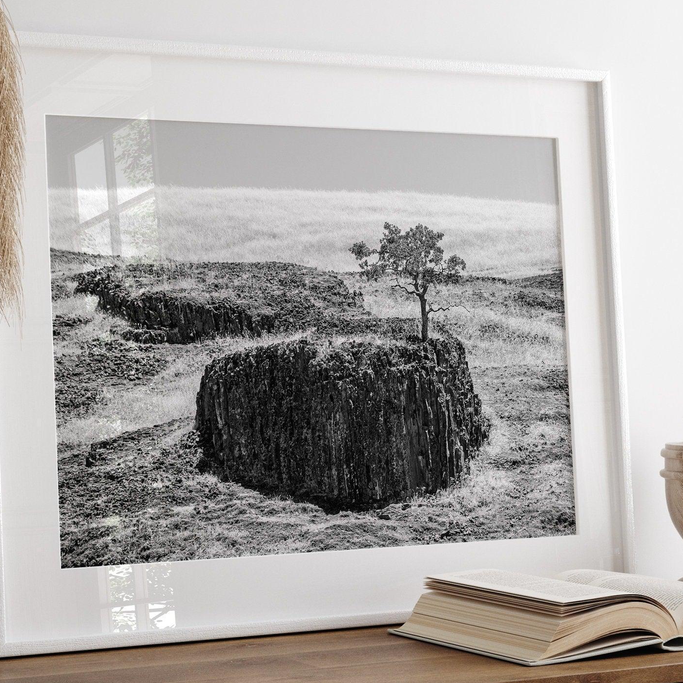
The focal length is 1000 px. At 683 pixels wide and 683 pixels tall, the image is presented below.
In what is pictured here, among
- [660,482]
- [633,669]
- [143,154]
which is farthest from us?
[660,482]

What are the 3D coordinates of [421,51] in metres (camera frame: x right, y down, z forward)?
(0.12, -0.43, 1.50)

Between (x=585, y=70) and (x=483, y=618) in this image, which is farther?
(x=585, y=70)

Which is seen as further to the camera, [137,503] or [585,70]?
[585,70]

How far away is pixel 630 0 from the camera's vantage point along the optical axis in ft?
5.35

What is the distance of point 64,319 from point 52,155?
21 cm

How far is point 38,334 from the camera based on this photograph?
4.14 ft

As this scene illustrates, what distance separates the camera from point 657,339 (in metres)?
1.61

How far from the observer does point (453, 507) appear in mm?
1443

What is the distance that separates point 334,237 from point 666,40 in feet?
2.21

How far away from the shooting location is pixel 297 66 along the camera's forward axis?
1.41 meters

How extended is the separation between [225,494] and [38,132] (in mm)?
534

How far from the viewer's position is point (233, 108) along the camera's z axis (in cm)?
137

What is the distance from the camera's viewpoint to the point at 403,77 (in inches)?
57.7

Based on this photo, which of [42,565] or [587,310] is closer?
[42,565]

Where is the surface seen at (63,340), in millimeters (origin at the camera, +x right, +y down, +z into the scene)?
(-359, -2, 1277)

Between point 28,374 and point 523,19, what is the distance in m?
0.92

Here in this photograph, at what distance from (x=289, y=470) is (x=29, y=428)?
0.35m

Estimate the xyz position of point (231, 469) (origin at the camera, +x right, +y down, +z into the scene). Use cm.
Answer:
(-15, 17, 134)

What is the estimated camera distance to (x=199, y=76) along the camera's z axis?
4.47 ft

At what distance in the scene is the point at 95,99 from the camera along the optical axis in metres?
1.31

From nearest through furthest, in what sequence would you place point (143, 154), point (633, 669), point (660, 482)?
point (633, 669) → point (143, 154) → point (660, 482)

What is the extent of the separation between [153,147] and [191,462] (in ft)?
1.40
